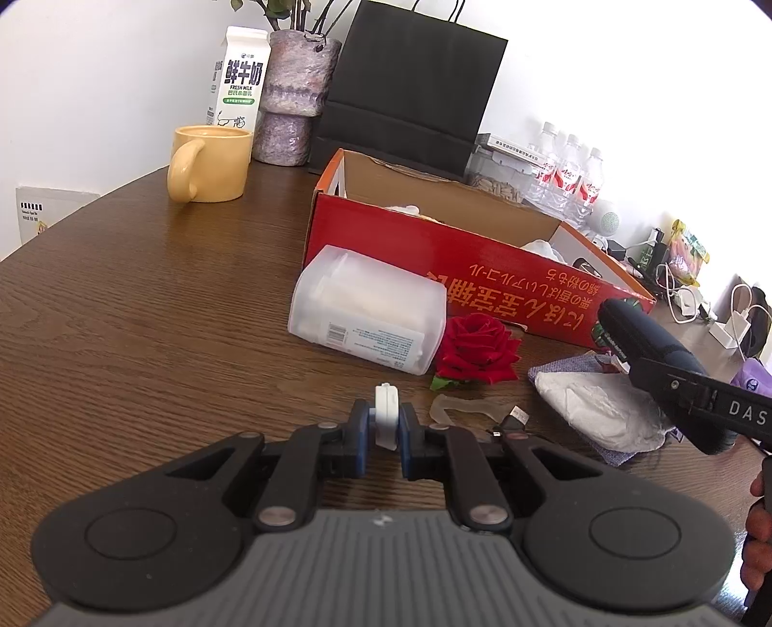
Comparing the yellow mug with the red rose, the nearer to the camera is the red rose.
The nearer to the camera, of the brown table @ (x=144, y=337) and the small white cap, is the small white cap.
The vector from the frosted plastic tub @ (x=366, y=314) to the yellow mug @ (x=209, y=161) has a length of 272 millimetres.
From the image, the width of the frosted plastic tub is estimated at 83 millimetres.
